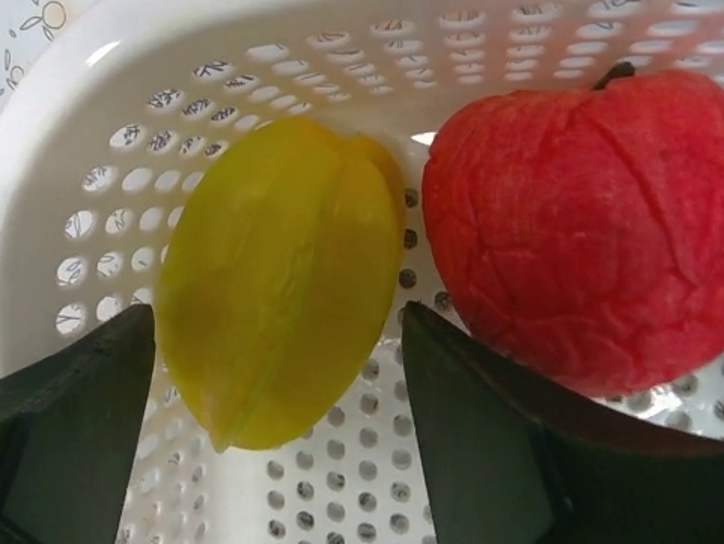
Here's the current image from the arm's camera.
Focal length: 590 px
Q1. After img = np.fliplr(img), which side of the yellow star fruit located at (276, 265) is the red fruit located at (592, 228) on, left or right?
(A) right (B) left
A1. B

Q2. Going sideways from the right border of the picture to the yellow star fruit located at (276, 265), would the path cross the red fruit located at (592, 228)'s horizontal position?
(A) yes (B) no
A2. A

